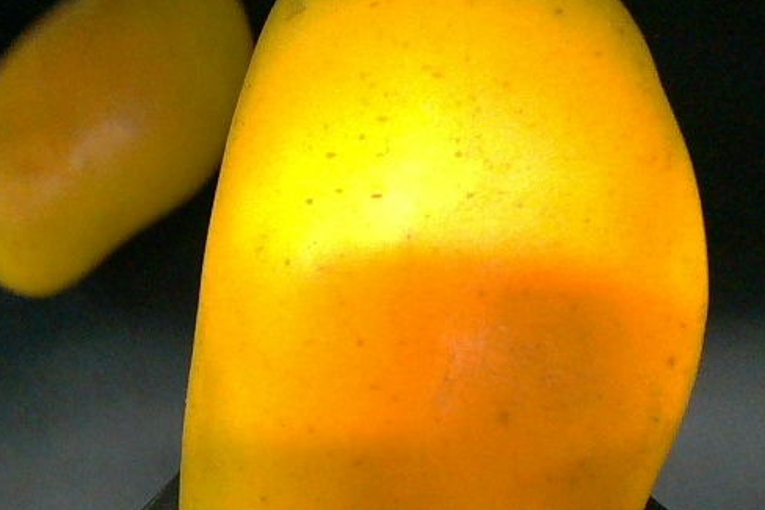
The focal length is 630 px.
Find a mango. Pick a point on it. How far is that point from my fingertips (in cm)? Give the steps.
Where the fingertips would meet: pixel (394, 475), depth ≈ 10.0 cm
Mango: pixel (439, 361), depth ≈ 6.0 cm
Ahead = object depth - fingertip depth = 6.0 - 10.0 = -4.0 cm
Right of the fingertips ≈ 0.1 cm
Down from the fingertips ≈ -2.0 cm
Total distance = sqrt(ahead^2 + right^2 + down^2) = sqrt((-4.0)^2 + 0.1^2 + (-2.0)^2) = 4.5 cm
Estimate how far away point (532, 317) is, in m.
0.061
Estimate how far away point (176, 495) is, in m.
0.080
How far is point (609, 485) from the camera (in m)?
0.065
